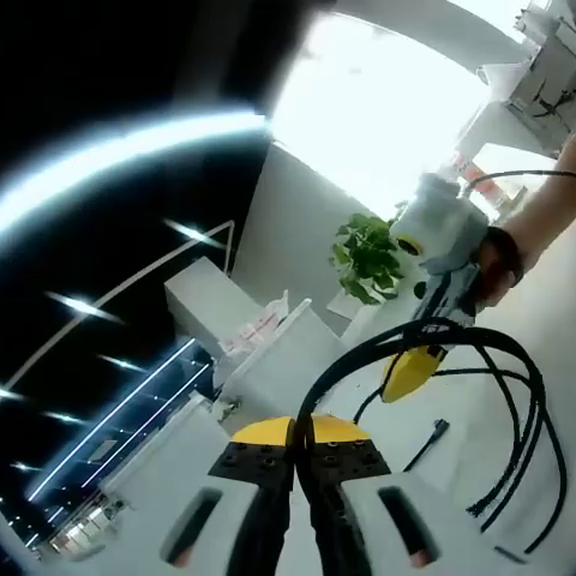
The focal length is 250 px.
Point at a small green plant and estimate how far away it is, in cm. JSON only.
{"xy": [363, 258], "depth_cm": 88.9}
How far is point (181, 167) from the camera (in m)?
2.126
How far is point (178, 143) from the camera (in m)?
1.872
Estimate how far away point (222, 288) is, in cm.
311.0
